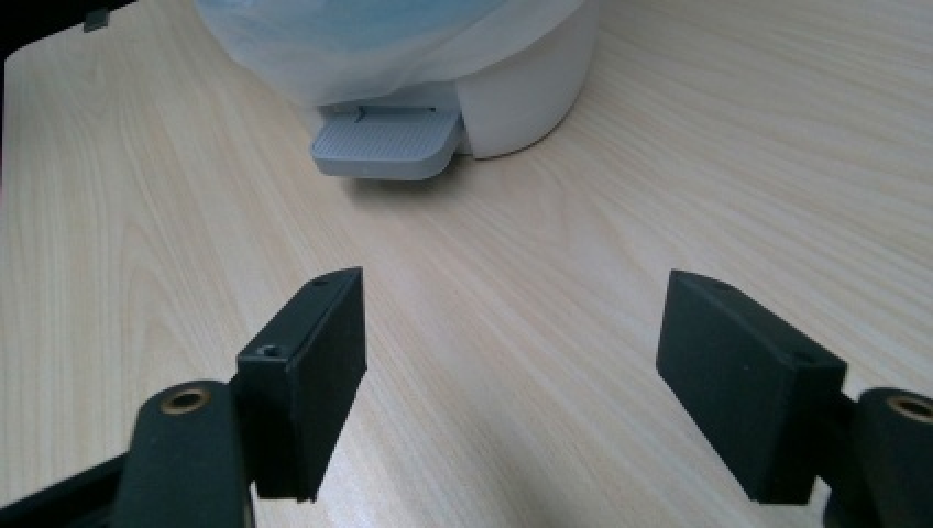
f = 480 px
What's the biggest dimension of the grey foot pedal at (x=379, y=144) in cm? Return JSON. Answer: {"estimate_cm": 6.7}
